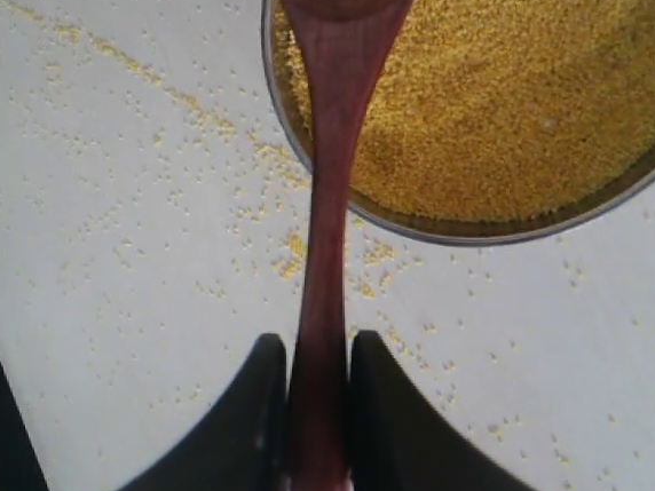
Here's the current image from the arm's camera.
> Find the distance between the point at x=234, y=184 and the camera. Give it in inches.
10.7
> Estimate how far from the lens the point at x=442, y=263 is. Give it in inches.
9.3
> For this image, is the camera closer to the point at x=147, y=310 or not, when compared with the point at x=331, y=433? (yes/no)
No.
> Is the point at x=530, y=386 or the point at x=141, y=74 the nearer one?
point at x=530, y=386
